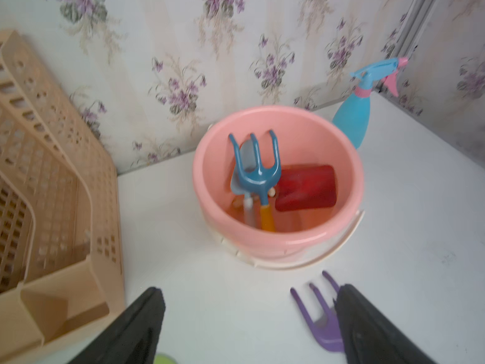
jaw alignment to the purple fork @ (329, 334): 11.2 centimetres to the right; 23.3 centimetres down
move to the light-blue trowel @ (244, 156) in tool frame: 1.0 centimetres to the left; 3.5 centimetres down; 24.8 centimetres forward
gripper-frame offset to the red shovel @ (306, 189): 8.3 centimetres to the right; 6.8 centimetres down; 20.8 centimetres forward
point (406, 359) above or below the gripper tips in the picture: Below
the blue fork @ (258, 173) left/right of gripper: Right
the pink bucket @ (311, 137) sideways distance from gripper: 9.3 centimetres to the right
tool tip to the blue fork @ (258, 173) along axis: 23.2 centimetres
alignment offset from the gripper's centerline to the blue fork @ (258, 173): 1.2 centimetres to the right; 5.6 centimetres down
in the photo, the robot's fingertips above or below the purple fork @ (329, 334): Above
